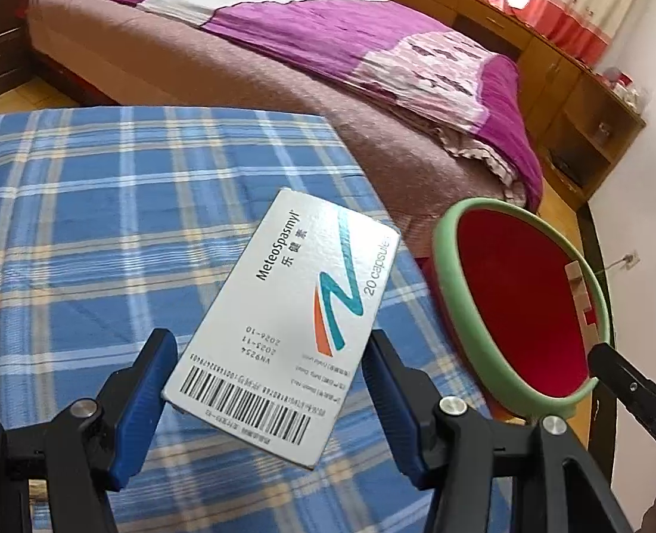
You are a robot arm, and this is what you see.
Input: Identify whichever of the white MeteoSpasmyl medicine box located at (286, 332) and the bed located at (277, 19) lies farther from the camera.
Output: The bed lies farther out.
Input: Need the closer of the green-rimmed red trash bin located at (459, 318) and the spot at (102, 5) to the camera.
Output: The green-rimmed red trash bin located at (459, 318) is nearer the lens.
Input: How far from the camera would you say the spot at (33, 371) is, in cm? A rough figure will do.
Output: The spot at (33, 371) sits about 15 centimetres away.
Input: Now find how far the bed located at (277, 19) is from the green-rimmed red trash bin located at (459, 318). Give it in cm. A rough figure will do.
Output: The distance is about 85 centimetres.
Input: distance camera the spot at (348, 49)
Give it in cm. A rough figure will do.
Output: I'd estimate 73 centimetres.
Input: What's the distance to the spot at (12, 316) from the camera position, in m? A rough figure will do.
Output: The camera is 0.16 metres from the spot at (12, 316).
